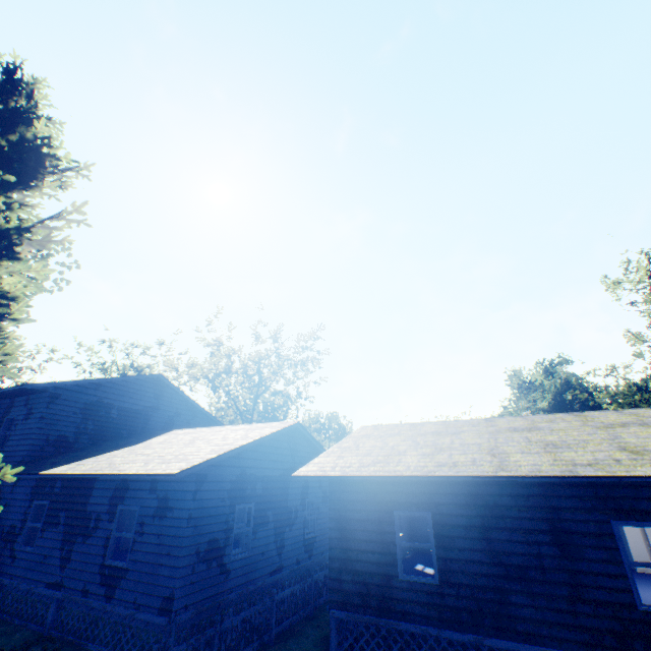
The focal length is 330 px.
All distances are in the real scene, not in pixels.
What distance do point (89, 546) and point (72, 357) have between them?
2417 inches

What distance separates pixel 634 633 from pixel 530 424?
5.82 m

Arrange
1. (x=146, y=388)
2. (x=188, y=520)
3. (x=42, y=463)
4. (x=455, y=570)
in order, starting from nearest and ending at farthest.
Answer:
(x=455, y=570)
(x=188, y=520)
(x=42, y=463)
(x=146, y=388)

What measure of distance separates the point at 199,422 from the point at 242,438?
1254 centimetres

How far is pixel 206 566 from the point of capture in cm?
967

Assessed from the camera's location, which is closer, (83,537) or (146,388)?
(83,537)

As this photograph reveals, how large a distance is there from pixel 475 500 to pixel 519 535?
1128 mm

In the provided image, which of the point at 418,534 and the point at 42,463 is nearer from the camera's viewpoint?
the point at 42,463

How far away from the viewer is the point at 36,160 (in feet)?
30.0

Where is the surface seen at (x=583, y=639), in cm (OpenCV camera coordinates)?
(547, 666, 691)

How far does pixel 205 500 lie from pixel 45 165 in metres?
11.2

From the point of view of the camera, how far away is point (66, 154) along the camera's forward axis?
9953mm

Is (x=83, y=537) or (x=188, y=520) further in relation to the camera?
(x=83, y=537)

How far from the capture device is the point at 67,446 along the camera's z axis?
51.1 feet

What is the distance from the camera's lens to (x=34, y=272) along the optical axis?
28.4 feet

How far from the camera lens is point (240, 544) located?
723 inches

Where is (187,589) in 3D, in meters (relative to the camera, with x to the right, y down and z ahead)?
(-3.80, 7.27, 8.97)

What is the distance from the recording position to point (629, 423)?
33.3ft

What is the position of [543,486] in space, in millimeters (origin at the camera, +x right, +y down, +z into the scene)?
(5467, 4040, 8156)

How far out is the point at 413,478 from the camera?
8.39 m

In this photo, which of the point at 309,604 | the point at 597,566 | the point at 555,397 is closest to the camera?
the point at 597,566

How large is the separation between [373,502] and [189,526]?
5386 mm

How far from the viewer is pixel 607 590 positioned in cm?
703
